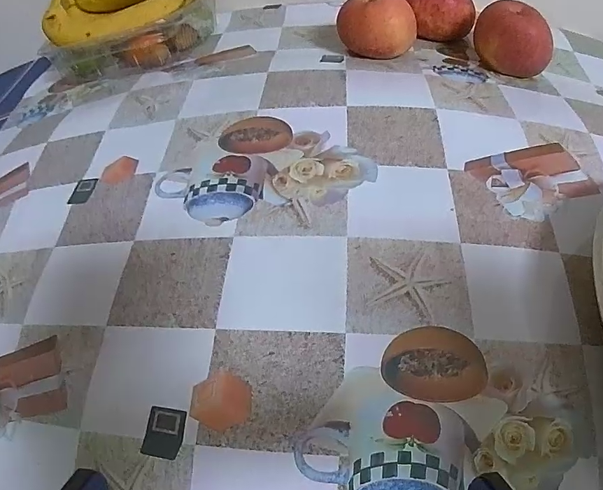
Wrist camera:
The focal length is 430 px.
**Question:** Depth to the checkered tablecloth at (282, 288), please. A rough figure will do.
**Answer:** 23 cm

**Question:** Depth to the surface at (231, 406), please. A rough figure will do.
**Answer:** 19 cm

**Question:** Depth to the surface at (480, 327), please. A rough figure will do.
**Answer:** 20 cm

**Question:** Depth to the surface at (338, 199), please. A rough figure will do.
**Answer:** 26 cm

